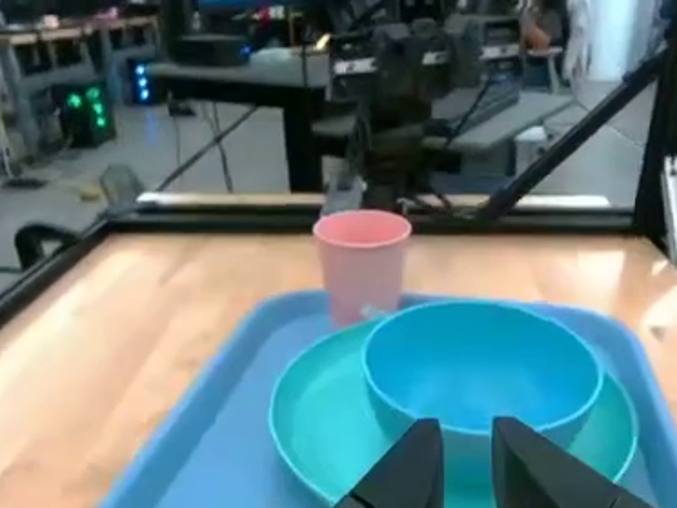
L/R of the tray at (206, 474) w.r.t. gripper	left
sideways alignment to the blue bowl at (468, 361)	4 centimeters right
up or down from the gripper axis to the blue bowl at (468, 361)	down
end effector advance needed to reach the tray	25 centimeters
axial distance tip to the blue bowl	32 centimeters
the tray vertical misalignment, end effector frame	17 centimeters down
